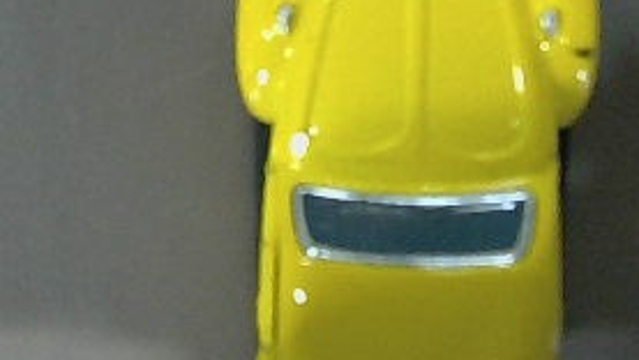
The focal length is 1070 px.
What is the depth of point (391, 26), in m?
0.136
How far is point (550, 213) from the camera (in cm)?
13.6
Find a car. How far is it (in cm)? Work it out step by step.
Location: (416, 28)
Edges: (261, 238), (561, 238)
Span in pixels = 561 - 261 = 300 px
Physical span ≈ 3.9 cm
Distance = focal length × physical span / span in pixels = 1070 × 3.9 / 300 = 13.9 cm
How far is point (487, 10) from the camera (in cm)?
13.6
